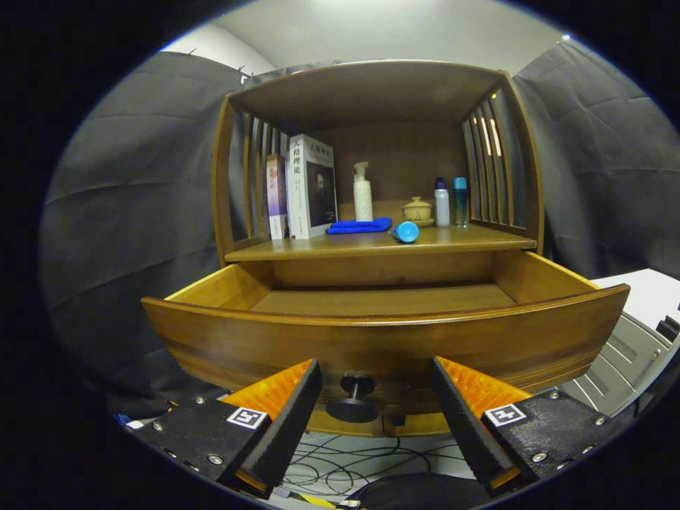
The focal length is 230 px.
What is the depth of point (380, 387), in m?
0.157
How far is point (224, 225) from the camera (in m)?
0.347
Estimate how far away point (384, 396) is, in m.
0.160
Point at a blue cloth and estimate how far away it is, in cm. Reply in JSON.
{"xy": [343, 227], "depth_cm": 53.0}
